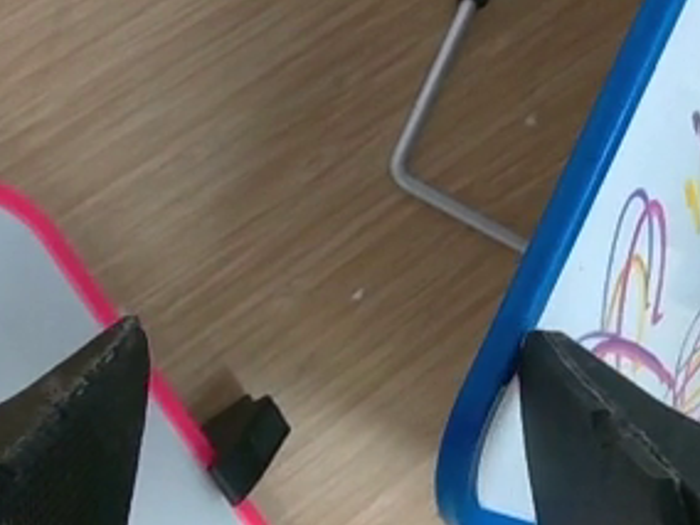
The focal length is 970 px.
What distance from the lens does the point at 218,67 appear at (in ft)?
0.926

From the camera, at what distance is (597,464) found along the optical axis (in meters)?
0.106

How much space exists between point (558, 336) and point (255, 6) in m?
0.179

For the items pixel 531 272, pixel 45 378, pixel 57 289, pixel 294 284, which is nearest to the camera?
pixel 45 378

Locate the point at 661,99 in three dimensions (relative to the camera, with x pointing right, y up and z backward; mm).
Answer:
(54, 28, -165)

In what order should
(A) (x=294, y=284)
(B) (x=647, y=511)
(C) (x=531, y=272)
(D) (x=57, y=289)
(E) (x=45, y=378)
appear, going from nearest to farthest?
(B) (x=647, y=511) → (E) (x=45, y=378) → (C) (x=531, y=272) → (D) (x=57, y=289) → (A) (x=294, y=284)

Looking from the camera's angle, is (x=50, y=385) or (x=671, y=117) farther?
(x=671, y=117)

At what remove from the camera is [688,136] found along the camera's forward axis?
0.593ft

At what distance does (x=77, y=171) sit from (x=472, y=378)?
0.156 m

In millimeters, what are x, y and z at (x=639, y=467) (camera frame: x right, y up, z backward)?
(27, -19, -91)

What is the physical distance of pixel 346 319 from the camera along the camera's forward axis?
29.8 cm

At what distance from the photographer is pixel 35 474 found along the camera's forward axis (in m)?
0.095

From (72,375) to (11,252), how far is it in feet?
0.409

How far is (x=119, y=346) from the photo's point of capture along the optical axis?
5.28 inches

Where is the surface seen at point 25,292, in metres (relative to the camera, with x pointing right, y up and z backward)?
(-0.078, -0.007, -0.235)

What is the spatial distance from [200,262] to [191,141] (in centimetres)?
3.5

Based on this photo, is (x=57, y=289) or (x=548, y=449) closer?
(x=548, y=449)

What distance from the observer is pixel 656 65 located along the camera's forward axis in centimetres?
16.0

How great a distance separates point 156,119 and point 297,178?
45mm

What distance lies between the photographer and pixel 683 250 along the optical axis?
0.648 feet

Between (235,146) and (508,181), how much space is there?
9.1 cm

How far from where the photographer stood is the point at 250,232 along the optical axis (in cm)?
28.7

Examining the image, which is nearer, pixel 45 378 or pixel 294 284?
pixel 45 378
